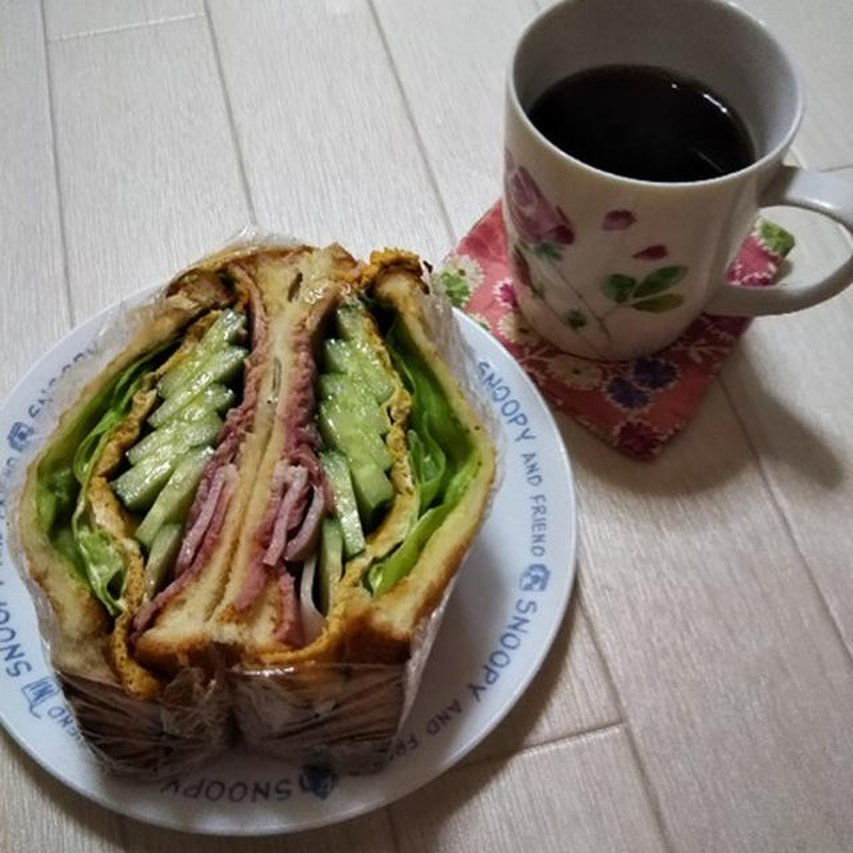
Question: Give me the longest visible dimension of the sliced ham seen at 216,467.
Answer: I'd put the sliced ham seen at 216,467 at 10.2 centimeters.

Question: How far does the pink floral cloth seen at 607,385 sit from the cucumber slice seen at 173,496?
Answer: Roughly 16.0 centimeters.

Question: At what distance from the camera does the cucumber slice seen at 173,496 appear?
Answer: 44.1 centimeters or so.

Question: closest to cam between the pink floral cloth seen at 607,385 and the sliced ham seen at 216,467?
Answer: The sliced ham is in front.

